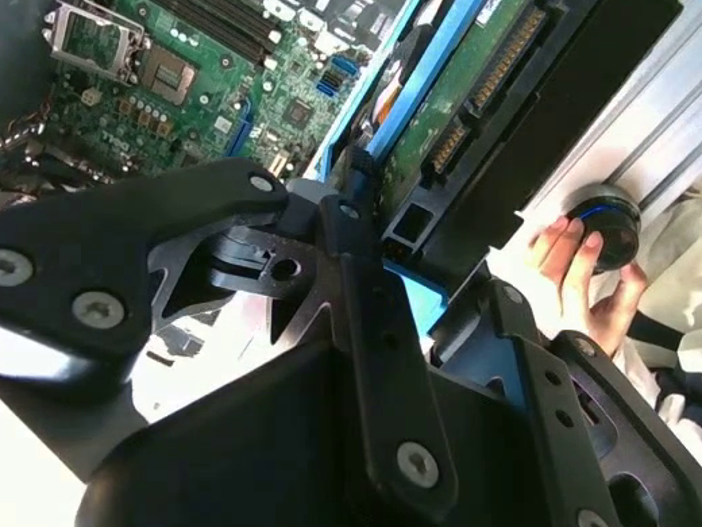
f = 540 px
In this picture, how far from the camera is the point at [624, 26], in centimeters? Depth: 9.4 centimeters.
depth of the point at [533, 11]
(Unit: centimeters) 9.6 centimeters.
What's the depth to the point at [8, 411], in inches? Depth: 2.5 inches.
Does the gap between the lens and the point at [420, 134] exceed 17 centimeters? no
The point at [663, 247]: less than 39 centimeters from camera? no
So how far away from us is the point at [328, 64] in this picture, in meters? Around 0.423 meters.
